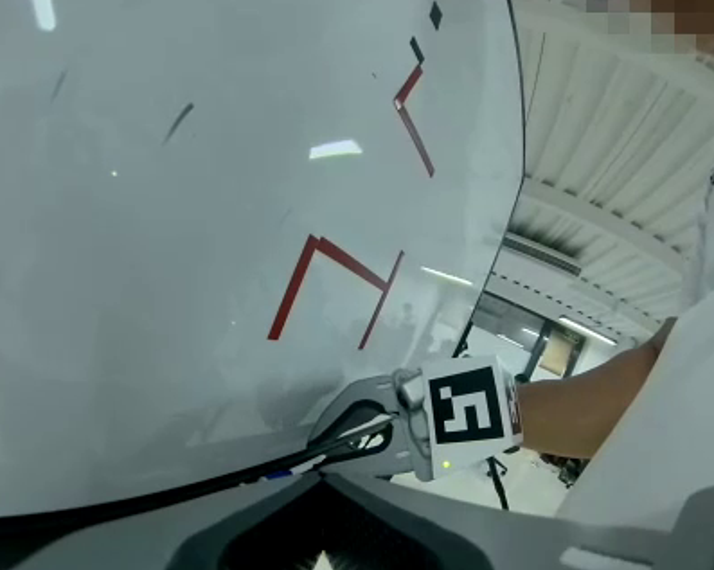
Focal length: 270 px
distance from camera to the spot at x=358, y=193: 223 mm.
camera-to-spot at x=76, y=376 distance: 83 mm.
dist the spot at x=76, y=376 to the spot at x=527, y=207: 3659 mm.
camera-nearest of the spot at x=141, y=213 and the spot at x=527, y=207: The spot at x=141, y=213.
